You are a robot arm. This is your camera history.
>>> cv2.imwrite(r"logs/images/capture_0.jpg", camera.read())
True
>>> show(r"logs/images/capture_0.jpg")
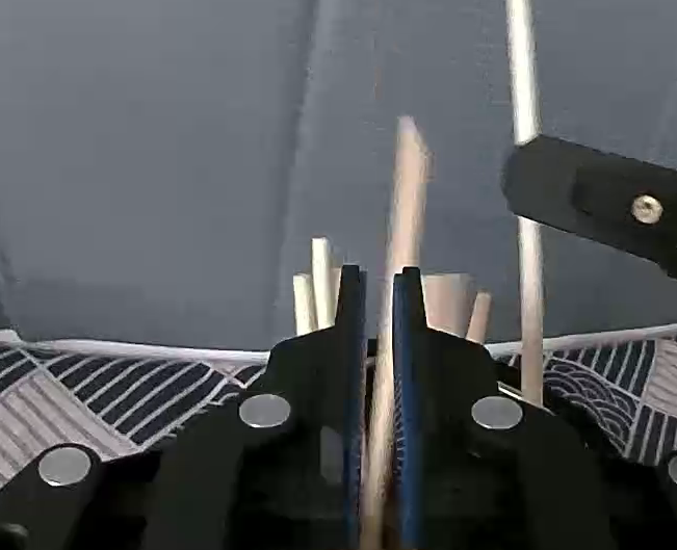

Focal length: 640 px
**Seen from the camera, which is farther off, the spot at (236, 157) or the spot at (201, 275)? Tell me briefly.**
The farther one is the spot at (201, 275).

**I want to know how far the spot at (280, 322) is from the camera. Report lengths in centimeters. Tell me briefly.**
Around 36.2cm.

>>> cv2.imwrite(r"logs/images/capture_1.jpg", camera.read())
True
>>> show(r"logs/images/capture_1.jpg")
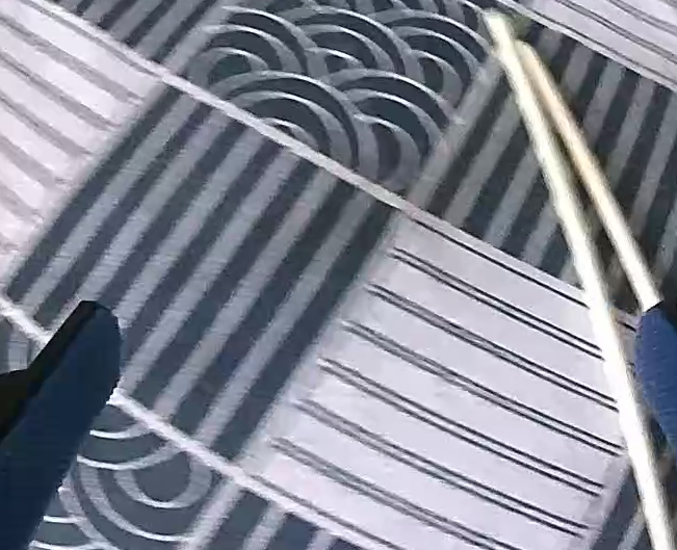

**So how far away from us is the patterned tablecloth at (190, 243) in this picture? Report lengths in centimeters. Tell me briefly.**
Somewhere near 15.1cm.

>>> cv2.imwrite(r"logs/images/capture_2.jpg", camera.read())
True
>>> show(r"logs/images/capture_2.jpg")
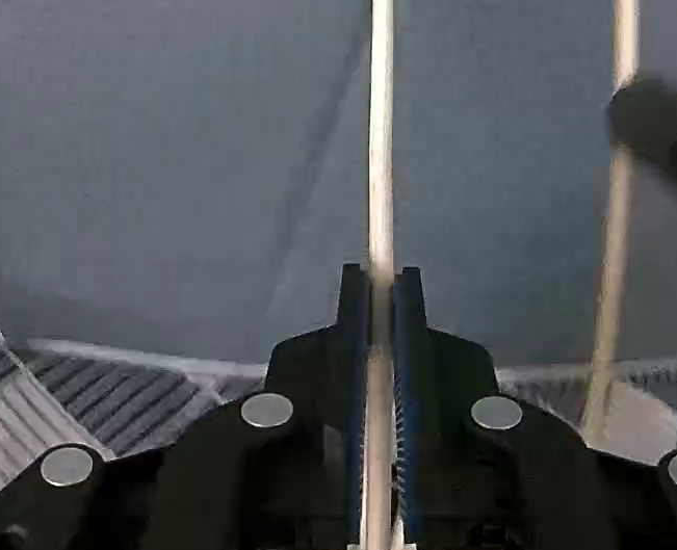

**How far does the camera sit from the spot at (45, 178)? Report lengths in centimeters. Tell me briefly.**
Around 25.6cm.

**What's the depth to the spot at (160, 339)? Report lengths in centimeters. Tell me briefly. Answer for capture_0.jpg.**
I'd estimate 35.6cm.

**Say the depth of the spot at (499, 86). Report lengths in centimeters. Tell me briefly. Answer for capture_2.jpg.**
The spot at (499, 86) sits about 25.3cm away.

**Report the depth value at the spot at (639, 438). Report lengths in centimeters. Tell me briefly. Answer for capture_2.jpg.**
That's 45.0cm.

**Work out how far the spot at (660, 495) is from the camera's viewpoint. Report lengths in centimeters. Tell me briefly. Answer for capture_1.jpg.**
The camera is 13.5cm from the spot at (660, 495).

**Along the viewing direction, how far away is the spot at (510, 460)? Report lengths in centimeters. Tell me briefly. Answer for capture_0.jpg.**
The spot at (510, 460) sits about 7.8cm away.

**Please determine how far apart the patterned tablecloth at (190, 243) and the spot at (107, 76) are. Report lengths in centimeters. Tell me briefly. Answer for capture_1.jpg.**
Somewhere around 5.5cm.

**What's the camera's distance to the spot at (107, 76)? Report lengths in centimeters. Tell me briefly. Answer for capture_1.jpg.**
Maybe 16.3cm.

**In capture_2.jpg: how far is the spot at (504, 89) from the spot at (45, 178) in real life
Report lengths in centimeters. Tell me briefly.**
I'd say 20.2cm.

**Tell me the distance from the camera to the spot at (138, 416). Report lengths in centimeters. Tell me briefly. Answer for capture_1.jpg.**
The spot at (138, 416) sits about 13.9cm away.

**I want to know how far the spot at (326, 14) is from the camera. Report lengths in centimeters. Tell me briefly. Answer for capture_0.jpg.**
Approximately 24.5cm.

